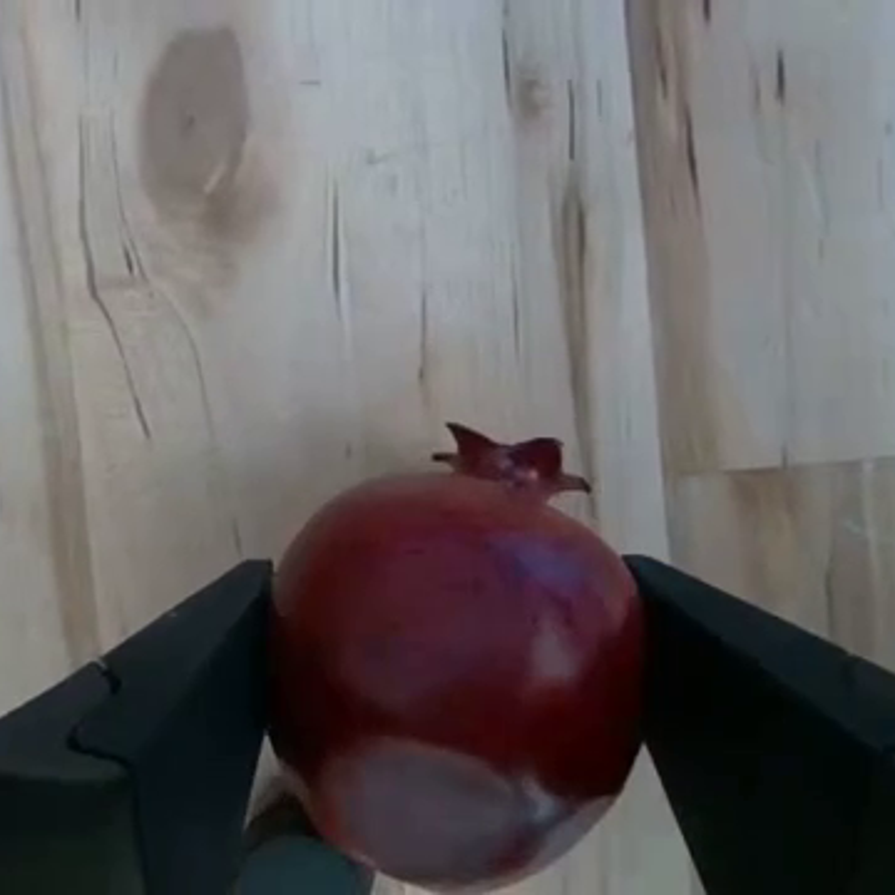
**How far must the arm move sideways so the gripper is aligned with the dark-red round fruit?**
3mm to the left

